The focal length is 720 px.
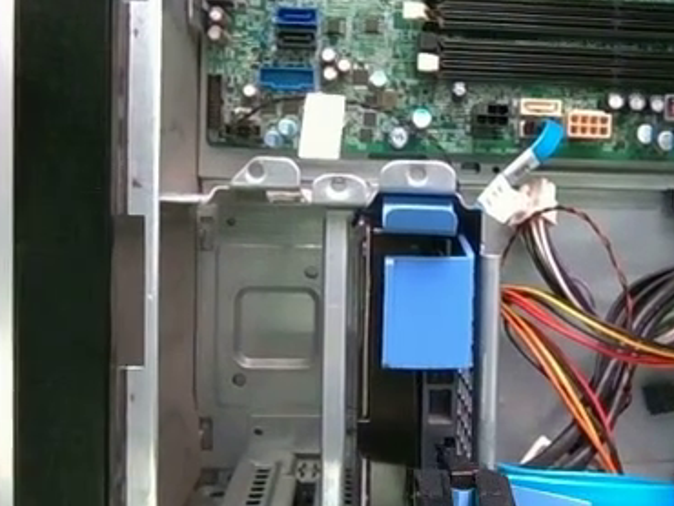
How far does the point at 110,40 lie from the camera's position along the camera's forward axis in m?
0.15

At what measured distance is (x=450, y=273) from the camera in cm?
16.4

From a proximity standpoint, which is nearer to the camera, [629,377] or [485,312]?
[485,312]

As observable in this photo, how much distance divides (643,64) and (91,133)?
0.23m

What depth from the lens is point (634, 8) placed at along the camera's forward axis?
0.942 ft

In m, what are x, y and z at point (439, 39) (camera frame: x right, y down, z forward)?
(0.042, -0.088, 0.290)

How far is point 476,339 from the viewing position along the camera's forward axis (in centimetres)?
17.5

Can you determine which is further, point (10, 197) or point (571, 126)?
point (571, 126)

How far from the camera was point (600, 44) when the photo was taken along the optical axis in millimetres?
291

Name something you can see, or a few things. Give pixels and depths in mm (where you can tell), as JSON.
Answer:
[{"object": "light-blue flat cable", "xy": [589, 492]}, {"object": "disk", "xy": [394, 395], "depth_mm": 171}, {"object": "blue plastic rail", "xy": [425, 303], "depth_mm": 165}]

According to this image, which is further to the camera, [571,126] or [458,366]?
[571,126]

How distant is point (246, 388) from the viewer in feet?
1.06

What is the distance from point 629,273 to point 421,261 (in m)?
0.19

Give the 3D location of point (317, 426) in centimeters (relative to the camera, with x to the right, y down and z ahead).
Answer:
(-0.8, 7.6, 32.3)

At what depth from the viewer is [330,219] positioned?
16.7cm

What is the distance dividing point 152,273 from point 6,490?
52mm

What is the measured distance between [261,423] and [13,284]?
0.19 meters

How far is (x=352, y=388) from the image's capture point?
0.17 metres
